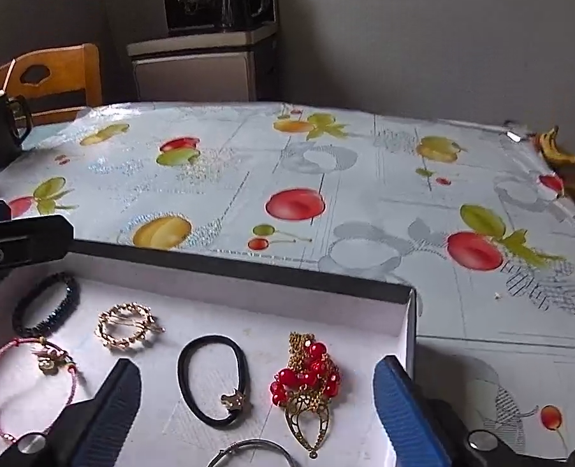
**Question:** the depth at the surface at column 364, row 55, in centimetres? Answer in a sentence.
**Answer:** Seen from the camera, the surface at column 364, row 55 lies at a depth of 125.3 cm.

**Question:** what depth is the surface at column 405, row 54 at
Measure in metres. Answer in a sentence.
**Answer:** The surface at column 405, row 54 is at a depth of 1.217 m.

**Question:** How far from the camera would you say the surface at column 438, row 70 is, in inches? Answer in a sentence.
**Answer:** The surface at column 438, row 70 sits 47.9 in from the camera.

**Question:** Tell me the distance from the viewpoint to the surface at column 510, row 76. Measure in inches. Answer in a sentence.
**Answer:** The z-distance from the camera to the surface at column 510, row 76 is 45.3 in.

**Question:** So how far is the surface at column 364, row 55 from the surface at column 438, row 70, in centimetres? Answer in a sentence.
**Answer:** The distance separating the surface at column 364, row 55 and the surface at column 438, row 70 is roughly 26.5 cm.

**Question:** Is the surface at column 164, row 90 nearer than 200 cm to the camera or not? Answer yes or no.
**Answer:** yes

